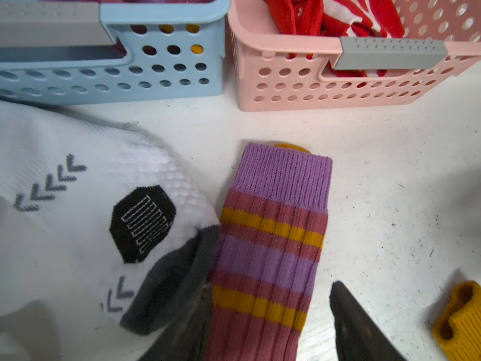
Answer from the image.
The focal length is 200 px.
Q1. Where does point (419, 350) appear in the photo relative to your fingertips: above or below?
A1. Below.

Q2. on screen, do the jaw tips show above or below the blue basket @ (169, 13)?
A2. Below.

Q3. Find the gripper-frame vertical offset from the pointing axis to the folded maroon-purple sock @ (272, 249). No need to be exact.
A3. 1 in down.

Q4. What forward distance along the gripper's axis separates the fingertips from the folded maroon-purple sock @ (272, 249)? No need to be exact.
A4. 2 in forward.

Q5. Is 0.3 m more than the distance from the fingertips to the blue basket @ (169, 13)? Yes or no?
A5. yes

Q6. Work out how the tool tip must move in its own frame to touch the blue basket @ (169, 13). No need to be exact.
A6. 2 in left / 4 in up / 3 in forward.

